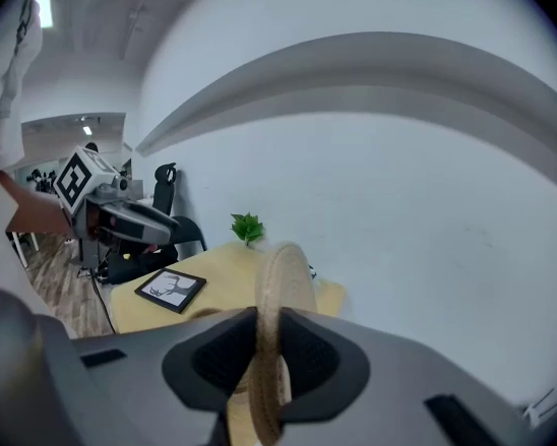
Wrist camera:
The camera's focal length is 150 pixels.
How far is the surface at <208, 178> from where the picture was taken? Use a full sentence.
The camera is separated from the surface at <208, 178> by 89.2 centimeters.

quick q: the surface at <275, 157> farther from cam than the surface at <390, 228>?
yes

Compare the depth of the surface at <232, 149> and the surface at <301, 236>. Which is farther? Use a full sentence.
Between the surface at <232, 149> and the surface at <301, 236>, the object deeper in the scene is the surface at <232, 149>.

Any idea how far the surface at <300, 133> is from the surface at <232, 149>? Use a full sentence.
The 3D distance between the surface at <300, 133> and the surface at <232, 149> comes to 38.0 centimeters.

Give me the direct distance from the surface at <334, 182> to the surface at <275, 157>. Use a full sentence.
The surface at <334, 182> and the surface at <275, 157> sit about 25.8 centimeters from each other.

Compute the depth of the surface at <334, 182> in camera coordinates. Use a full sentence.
The surface at <334, 182> is at a depth of 49.2 centimeters.

